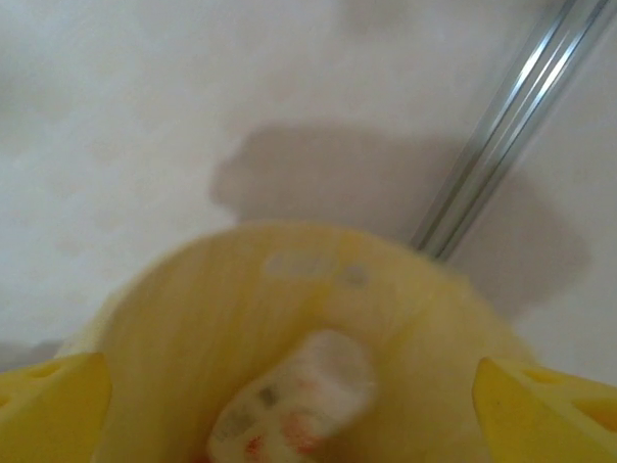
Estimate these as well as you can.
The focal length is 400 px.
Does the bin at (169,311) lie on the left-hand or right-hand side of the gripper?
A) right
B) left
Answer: B
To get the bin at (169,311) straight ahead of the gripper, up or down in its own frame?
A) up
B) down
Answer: B
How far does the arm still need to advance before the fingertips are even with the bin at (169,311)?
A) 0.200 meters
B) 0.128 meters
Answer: B
